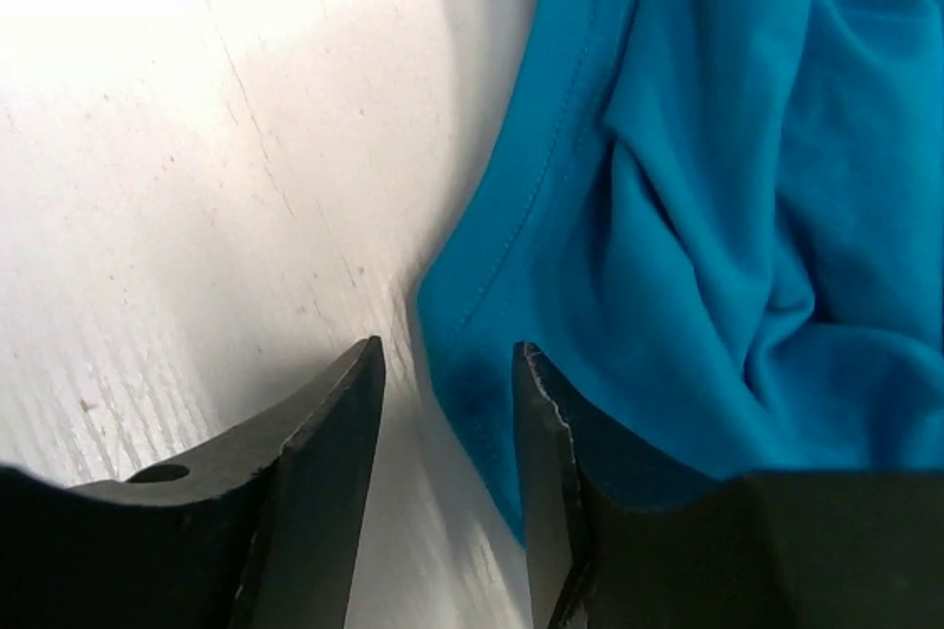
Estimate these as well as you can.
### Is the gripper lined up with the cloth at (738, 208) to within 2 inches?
No.

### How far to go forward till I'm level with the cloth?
1.0 inches.

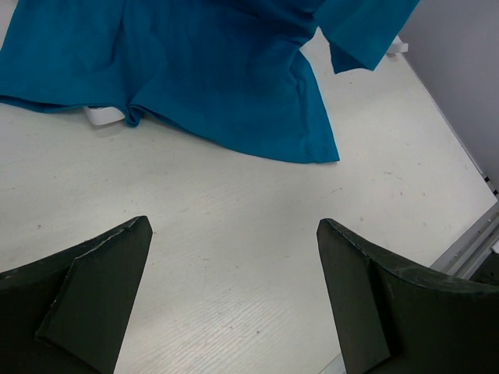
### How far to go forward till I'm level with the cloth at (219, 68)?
11.1 inches.

